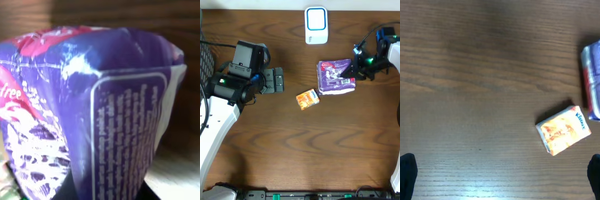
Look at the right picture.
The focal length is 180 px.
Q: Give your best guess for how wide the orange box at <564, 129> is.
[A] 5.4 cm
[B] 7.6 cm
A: B
